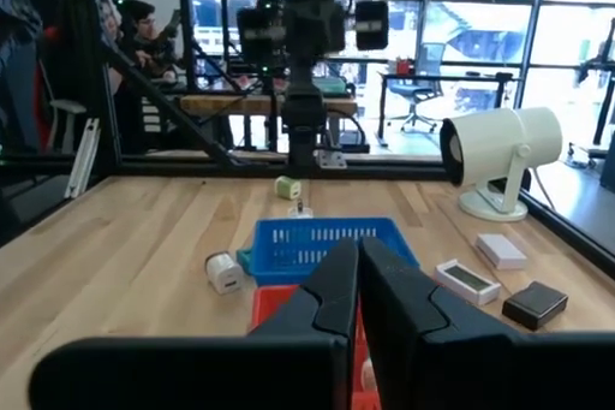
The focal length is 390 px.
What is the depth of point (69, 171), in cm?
73.7
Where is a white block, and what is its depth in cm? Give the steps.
Location: (503, 254)
Edges: (483, 234), (517, 268)
Size in the image = sqrt((517 - 483)^2 + (268 - 234)^2) = 48 px
Actual size: about 5.9 cm
Distance = focal length * actual size / size in the image = 390 * 5.9 / 48 = 47.9 cm
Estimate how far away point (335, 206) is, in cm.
62.0
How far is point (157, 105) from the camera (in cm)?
68.2
